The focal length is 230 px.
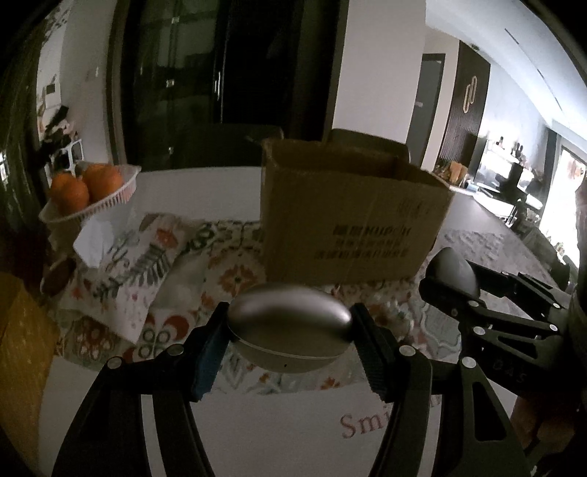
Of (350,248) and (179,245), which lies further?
(179,245)

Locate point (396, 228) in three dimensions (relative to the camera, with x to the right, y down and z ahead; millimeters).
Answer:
(121, -24, 239)

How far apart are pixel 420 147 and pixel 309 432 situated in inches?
131.91

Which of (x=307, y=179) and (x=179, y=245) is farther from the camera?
(x=179, y=245)

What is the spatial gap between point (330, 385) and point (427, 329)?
0.506ft

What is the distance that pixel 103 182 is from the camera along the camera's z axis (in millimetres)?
284

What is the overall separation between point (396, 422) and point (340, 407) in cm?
16.8

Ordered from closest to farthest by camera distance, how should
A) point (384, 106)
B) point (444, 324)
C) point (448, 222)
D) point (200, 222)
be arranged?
point (444, 324), point (200, 222), point (448, 222), point (384, 106)

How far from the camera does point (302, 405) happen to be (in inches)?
6.80

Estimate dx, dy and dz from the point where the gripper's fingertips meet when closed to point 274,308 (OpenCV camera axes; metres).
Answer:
(-0.006, -0.011, -0.040)

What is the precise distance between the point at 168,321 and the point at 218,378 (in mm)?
91

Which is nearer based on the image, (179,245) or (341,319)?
(341,319)

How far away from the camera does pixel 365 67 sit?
1.025 metres

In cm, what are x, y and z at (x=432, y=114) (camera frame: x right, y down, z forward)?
(186.0, -177.4, 214.5)

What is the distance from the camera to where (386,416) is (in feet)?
0.529

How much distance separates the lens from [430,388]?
0.049 meters

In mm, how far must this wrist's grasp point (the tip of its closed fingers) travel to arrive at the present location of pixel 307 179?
114

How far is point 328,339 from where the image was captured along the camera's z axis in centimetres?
9.1

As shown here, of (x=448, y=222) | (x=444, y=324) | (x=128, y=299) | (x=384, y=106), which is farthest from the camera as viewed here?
(x=384, y=106)

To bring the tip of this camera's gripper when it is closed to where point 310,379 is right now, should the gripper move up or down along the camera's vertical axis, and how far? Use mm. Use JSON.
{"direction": "down", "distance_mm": 92}

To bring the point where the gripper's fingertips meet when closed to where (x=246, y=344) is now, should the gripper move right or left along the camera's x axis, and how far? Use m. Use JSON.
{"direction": "left", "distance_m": 0.019}

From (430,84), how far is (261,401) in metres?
3.555

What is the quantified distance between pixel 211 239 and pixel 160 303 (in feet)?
0.454

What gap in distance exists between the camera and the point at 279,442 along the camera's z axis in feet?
0.467

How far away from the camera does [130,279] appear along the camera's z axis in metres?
0.199

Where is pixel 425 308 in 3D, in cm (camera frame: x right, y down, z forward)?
(19.1, 8.3, 27.3)

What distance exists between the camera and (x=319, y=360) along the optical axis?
0.305 ft
